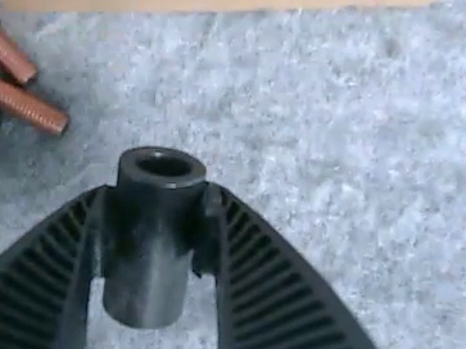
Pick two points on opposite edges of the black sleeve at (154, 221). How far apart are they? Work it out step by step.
Actual span ≈ 3.9 cm
Edges: (140, 327), (164, 147)
Span in pixels = √((164 - 140)² + (327 - 147)²) = 182 px
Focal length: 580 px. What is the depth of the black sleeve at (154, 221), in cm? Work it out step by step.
Distance from the camera = focal length × actual span / span in pixels = 580 × 3.9 / 182 = 12.4 cm
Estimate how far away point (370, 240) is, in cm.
18.9
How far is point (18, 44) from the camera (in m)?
0.203
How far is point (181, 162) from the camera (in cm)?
12.8
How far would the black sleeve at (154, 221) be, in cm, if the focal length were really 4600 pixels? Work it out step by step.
Distance from the camera = focal length × actual span / span in pixels = 4600 × 3.9 / 182 = 98.6 cm
